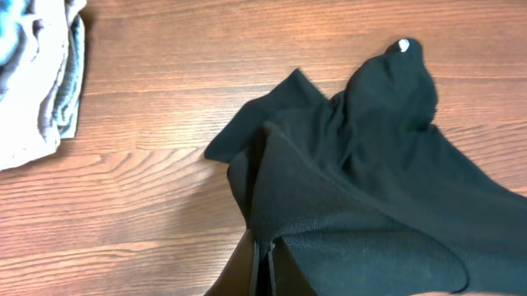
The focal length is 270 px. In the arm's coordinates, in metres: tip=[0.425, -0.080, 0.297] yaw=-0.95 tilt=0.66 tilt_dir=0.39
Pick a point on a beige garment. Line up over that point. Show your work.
Beige garment: pixel (31, 74)
Where the gripper would land: (226, 209)
Gap right in the image ≈ -0.217 m
Gap up in the image ≈ 0.145 m
Image right, in the arm's axes = (cos(yaw), sin(yaw)) = (cos(-0.95), sin(-0.95)) = (0.582, -0.813)
Image up, in the arm's axes = (-sin(yaw), cos(yaw)) = (0.813, 0.582)
Move = gap right × image right + gap up × image up = -0.217 × (0.582, -0.813) + 0.145 × (0.813, 0.582) = (-0.008, 0.261) m
Goal = tip + move = (0.425, -0.080) + (-0.008, 0.261) = (0.417, 0.181) m
Length of the move = √((-0.008)² + 0.261²) = 0.261 m
Lined up to begin with (within 0.02 m)? 0.261 ≥ 0.02, so no
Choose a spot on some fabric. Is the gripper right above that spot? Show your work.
Fabric: pixel (396, 223)
Where the gripper would land: (226, 209)
Gap right in the image ≈ 0.247 m
Gap up in the image ≈ -0.018 m
Image right, in the arm's axes = (cos(yaw), sin(yaw)) = (cos(-0.95), sin(-0.95)) = (0.582, -0.813)
Image up, in the arm's axes = (-sin(yaw), cos(yaw)) = (0.813, 0.582)
Move = gap right × image right + gap up × image up = 0.247 × (0.582, -0.813) + (-0.018) × (0.813, 0.582) = (0.129, -0.211) m
Goal = tip + move = (0.425, -0.080) + (0.129, -0.211) = (0.554, -0.291) m
Length of the move = √(0.129² + (-0.211)²) = 0.247 m
Lined up (within 0.02 m)? 0.247 ≥ 0.02, so no
